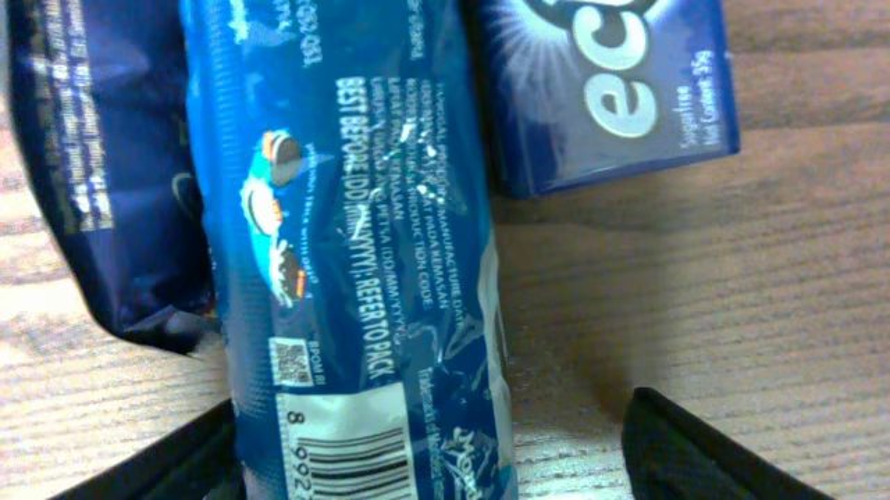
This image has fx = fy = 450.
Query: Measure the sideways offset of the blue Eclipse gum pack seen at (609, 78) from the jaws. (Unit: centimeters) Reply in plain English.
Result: Lining my fingers up with the blue Eclipse gum pack seen at (609, 78) takes a sideways move of 2.6 cm to the right.
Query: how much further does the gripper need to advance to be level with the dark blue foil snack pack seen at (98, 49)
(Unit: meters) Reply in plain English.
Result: Along where the gripper points, the separation between its tips and the dark blue foil snack pack seen at (98, 49) is 0.010 m.
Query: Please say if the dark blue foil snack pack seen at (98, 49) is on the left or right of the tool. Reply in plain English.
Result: With respect to the fingers, the dark blue foil snack pack seen at (98, 49) is located on the left.
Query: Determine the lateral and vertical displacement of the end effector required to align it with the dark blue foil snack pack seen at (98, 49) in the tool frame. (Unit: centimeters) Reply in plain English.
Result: To center the dark blue foil snack pack seen at (98, 49) on the tool axis, the gripper moves 5.7 cm to the left and 7.0 cm up.
